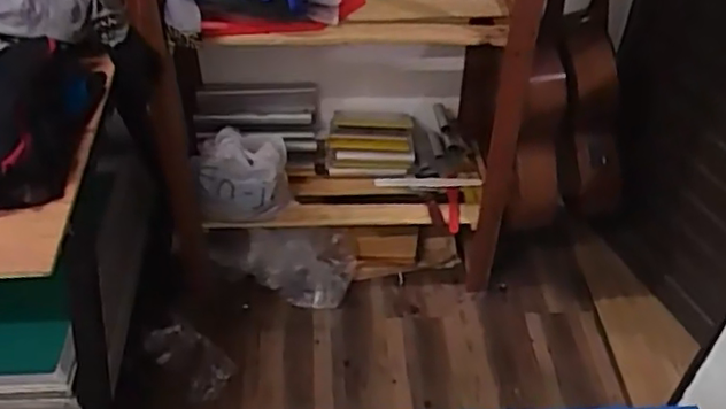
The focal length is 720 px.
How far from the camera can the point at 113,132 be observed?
165.9 cm

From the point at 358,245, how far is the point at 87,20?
95.5cm

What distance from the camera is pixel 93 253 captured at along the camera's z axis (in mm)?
1362

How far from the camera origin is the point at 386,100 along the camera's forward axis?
6.509 feet

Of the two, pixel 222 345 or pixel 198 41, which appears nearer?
pixel 198 41

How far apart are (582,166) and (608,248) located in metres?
0.545

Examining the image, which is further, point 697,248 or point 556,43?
point 697,248

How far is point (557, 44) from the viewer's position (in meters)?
1.648

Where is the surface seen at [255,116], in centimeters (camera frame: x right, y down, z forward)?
(-28.3, -23.1, 190.1)

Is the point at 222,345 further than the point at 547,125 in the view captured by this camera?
Yes

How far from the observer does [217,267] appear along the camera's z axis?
1.921 m

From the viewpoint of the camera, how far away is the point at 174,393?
5.708 feet

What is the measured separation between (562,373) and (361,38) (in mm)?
1031

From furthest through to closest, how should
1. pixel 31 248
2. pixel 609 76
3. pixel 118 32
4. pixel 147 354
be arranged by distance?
pixel 147 354 → pixel 609 76 → pixel 118 32 → pixel 31 248

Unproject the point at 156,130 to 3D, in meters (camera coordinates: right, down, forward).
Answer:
(-0.466, -0.168, 1.633)

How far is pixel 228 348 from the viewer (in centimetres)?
183.3

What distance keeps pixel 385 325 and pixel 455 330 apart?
0.189 m

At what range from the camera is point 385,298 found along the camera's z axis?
202.7cm

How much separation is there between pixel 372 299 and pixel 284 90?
0.627m

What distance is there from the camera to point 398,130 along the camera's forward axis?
1857 mm

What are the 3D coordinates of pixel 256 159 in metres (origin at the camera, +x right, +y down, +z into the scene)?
(-0.253, -0.108, 1.720)

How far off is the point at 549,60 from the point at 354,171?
575 mm

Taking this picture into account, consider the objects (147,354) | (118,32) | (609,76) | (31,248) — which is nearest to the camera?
(31,248)
